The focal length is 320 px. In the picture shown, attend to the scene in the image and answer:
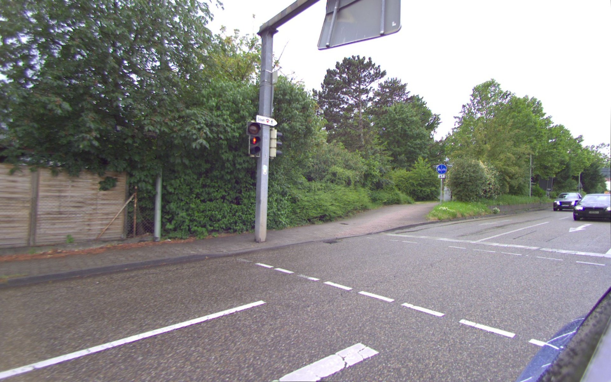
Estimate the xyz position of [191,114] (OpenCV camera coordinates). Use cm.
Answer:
(-280, -177, 801)

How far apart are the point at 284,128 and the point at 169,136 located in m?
3.43

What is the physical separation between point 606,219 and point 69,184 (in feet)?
77.9

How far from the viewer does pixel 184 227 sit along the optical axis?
30.0 ft

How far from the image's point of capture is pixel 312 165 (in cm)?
1914

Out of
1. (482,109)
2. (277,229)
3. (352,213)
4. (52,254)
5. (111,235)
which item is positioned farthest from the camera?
(482,109)

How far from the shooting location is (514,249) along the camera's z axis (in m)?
8.09

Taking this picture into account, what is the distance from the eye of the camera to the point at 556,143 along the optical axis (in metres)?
33.0

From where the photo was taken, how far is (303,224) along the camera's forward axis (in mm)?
12748

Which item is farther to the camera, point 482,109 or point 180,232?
point 482,109

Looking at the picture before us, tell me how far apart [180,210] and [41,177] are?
319 centimetres

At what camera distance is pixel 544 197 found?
3244cm

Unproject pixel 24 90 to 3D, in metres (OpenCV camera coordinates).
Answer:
(-6.41, -2.16, 7.30)

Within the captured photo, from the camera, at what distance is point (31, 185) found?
717 cm

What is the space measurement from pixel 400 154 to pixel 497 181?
30.5 meters

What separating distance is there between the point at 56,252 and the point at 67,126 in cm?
274

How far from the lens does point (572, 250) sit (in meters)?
7.88

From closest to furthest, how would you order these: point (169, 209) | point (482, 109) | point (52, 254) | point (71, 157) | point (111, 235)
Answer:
point (52, 254)
point (71, 157)
point (111, 235)
point (169, 209)
point (482, 109)

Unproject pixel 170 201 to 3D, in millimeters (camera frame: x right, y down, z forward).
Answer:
(-3825, 393, 9246)

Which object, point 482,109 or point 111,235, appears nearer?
point 111,235

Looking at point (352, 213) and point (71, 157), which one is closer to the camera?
point (71, 157)

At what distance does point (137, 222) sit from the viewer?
8883 millimetres

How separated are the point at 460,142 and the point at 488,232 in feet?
70.2
